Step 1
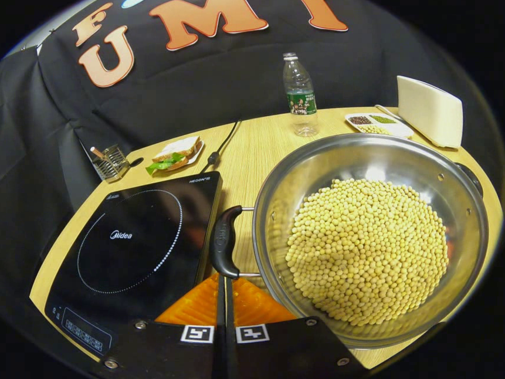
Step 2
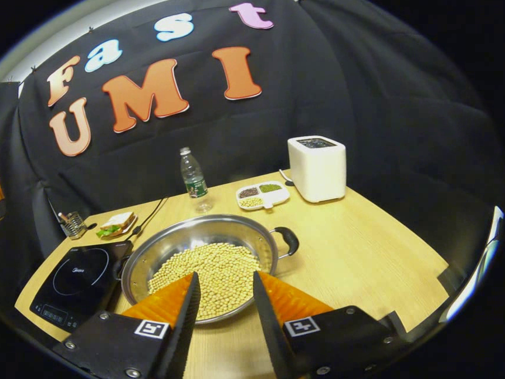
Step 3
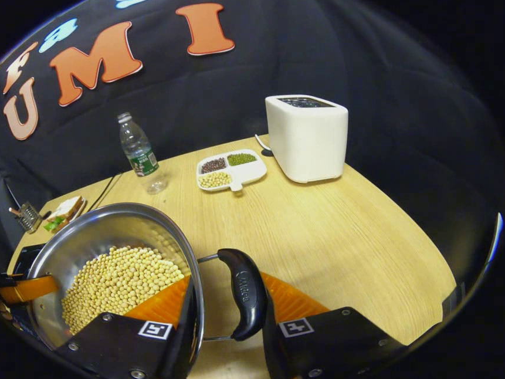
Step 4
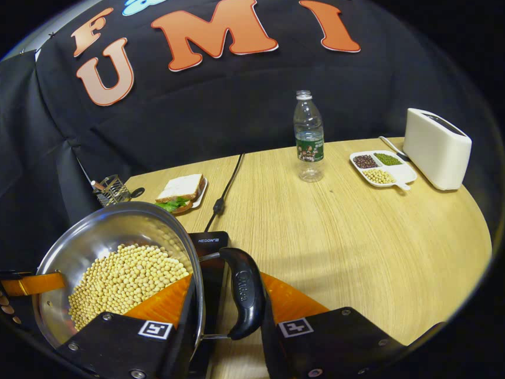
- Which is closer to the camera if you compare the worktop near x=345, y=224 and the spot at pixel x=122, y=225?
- The spot at pixel x=122, y=225.
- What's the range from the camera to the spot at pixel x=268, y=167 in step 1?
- 13.7in.
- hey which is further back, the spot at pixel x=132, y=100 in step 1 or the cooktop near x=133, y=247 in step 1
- The spot at pixel x=132, y=100 in step 1.
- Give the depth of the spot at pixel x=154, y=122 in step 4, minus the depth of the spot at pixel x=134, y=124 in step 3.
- 9.7in.
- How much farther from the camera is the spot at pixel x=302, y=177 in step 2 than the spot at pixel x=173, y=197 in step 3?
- 4.0in.
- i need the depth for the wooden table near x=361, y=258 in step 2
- 10.9in.
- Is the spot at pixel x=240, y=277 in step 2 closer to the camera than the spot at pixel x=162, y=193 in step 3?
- Yes.
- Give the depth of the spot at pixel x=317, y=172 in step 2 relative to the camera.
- 17.1in.
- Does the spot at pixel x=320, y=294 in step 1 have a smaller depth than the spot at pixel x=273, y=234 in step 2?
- Yes.
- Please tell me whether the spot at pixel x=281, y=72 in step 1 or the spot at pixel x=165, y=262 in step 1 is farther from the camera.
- The spot at pixel x=281, y=72 in step 1.
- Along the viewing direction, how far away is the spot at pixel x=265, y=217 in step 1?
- 6.6in.
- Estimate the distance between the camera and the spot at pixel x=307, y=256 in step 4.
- 10.6in.
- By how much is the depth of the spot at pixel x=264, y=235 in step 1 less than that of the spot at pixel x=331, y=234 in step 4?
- 5.6in.
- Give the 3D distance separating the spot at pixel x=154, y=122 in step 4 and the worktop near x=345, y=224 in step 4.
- 26.4in.
